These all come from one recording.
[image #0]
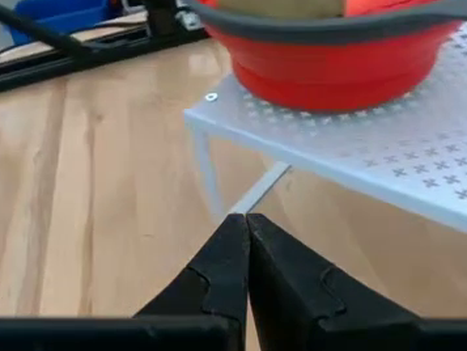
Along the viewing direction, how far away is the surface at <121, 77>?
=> 64.5 centimetres
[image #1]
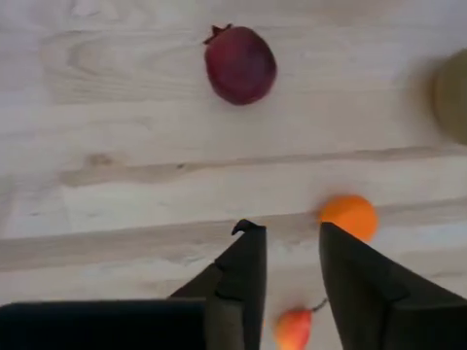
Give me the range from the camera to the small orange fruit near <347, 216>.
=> 22.5 centimetres
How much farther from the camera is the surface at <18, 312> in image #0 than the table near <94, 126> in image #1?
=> 13.0 centimetres
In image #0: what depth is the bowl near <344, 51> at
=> 21.5 centimetres
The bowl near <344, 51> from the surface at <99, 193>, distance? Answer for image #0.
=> 32.8 centimetres
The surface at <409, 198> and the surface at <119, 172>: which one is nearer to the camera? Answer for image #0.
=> the surface at <409, 198>
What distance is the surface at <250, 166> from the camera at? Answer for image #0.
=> 45.9 centimetres
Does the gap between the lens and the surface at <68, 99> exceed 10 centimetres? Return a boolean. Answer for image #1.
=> true
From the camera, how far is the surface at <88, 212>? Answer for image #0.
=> 44.0 centimetres
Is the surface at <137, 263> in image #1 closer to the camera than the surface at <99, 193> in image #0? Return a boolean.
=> true
